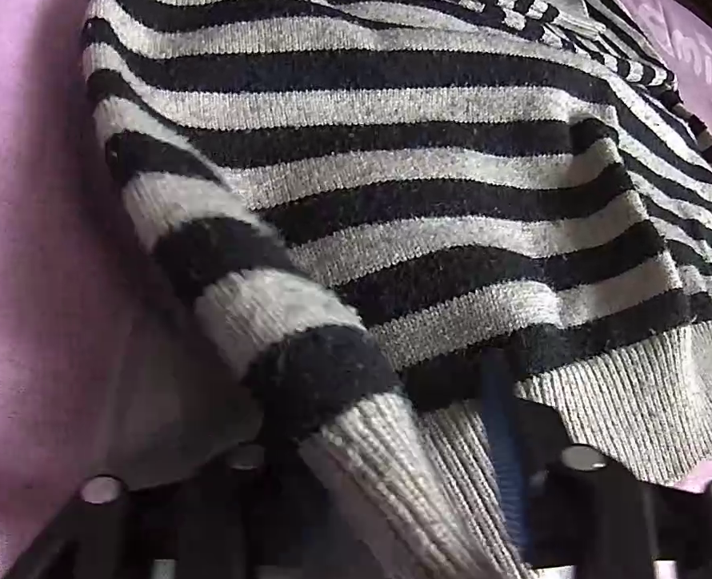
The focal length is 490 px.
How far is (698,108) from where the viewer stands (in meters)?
0.375

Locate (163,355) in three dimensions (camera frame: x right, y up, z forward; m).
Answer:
(-0.044, -0.016, 0.106)

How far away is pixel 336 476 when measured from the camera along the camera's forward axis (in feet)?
0.237

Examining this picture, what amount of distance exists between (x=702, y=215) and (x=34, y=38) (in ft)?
1.099

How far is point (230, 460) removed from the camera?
0.266 feet

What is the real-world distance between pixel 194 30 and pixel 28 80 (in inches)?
2.27

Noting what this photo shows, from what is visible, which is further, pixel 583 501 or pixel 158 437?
pixel 158 437

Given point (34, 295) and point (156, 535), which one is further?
point (34, 295)

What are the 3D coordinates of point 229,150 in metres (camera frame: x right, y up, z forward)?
(-0.036, 0.038, 0.130)

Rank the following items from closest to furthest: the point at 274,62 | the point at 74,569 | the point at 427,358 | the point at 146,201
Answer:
the point at 74,569 → the point at 146,201 → the point at 427,358 → the point at 274,62

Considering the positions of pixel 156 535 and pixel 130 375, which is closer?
pixel 156 535

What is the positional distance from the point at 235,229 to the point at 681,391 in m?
0.151

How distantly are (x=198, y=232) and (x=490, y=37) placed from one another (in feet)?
0.484

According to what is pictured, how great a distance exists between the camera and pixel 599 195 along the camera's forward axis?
0.169 metres

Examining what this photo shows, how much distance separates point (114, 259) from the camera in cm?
10.9

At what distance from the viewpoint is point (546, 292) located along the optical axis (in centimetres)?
14.4

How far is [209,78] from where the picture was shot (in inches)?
5.33

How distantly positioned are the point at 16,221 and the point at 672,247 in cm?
24.2

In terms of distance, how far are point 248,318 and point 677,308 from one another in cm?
14.6

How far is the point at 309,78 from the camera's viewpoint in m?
0.145

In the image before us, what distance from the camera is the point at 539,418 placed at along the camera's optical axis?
9.1cm

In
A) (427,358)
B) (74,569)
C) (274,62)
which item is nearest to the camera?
(74,569)

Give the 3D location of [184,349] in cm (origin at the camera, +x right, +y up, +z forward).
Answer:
(-3.9, -1.4, 10.8)
